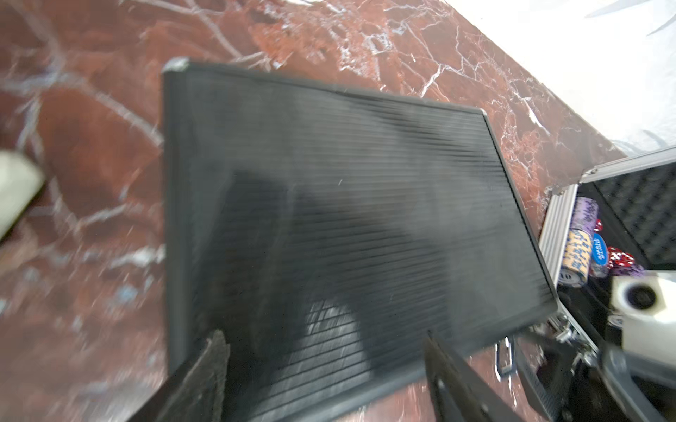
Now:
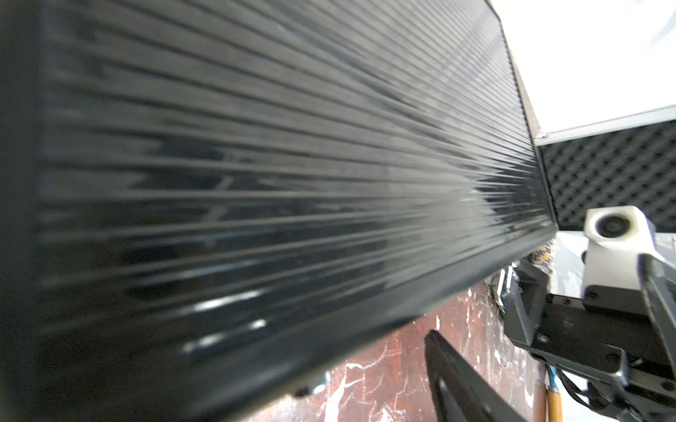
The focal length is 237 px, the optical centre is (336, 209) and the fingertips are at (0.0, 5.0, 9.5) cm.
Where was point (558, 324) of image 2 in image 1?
[586, 402]
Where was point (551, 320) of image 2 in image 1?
[579, 398]
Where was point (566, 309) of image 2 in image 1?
[598, 388]
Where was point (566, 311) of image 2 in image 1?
[598, 389]
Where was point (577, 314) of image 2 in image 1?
[606, 395]
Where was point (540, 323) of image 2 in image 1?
[567, 399]
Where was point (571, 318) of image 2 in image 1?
[600, 397]
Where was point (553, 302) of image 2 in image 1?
[588, 377]
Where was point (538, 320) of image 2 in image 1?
[564, 396]
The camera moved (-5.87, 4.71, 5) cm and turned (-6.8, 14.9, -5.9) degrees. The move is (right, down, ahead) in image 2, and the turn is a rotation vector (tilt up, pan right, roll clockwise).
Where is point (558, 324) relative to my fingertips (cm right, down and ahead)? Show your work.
Same point in image 1: (586, 402)
Lens distortion: small
Without the rotation = (586, 402) rotated by (6.8, -14.9, 5.9) degrees = (456, 346)
Disparity in x = 456 - 558 = -102 px
Pixels from centre = 456 - 336 = 120 px
Depth = (focal length × move right - pixels from centre × move ahead) / disparity = (237 × (-5.87) - 120 × 5) / (-102) = (-1391.19 - 600) / (-102) = -1991.19 / (-102) = 19.5 cm
Right of the camera ≈ 18.3 cm
Down from the camera ≈ 8.8 cm
Offset = (right, down, depth) - fingertips = (18.3, 8.8, 19.5) - (0.0, 5.0, 9.5) = (18.3, 3.8, 10.0) cm
Would closing now pinch that exact spot? no
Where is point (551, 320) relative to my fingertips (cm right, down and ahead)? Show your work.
Same point in image 1: (579, 398)
Lens distortion: small
Without the rotation = (579, 398) rotated by (6.8, -14.9, 5.9) degrees = (452, 344)
Disparity in x = 452 - 551 = -99 px
Pixels from centre = 452 - 336 = 116 px
Depth = (focal length × move right - pixels from centre × move ahead) / disparity = (237 × (-5.87) - 116 × 5) / (-99) = (-1391.19 - 580) / (-99) = -1971.19 / (-99) = 19.9 cm
Right of the camera ≈ 18.1 cm
Down from the camera ≈ 8.7 cm
Offset = (right, down, depth) - fingertips = (18.1, 8.7, 19.9) - (0.0, 5.0, 9.5) = (18.1, 3.7, 10.4) cm
Would closing now pinch that exact spot? no
